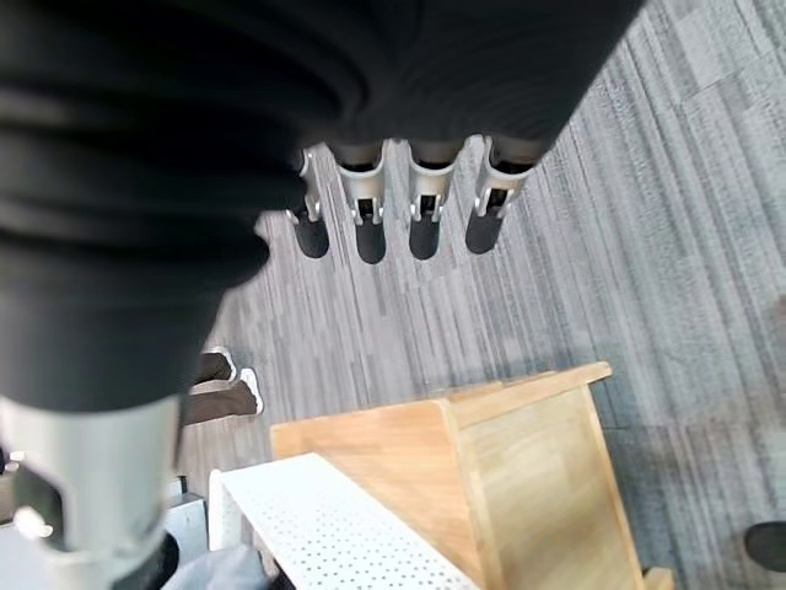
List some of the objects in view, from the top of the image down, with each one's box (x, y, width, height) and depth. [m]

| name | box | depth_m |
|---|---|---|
| black round object | [465, 208, 37, 46] | 0.162 |
| black round object | [409, 215, 31, 46] | 0.188 |
| black round object | [355, 220, 32, 44] | 0.180 |
| wooden cabinet | [271, 363, 379, 227] | 0.418 |
| white shoe | [239, 368, 25, 47] | 1.529 |
| white perforated metal shelf | [210, 454, 268, 136] | 0.386 |
| black round object | [744, 521, 42, 52] | 0.491 |

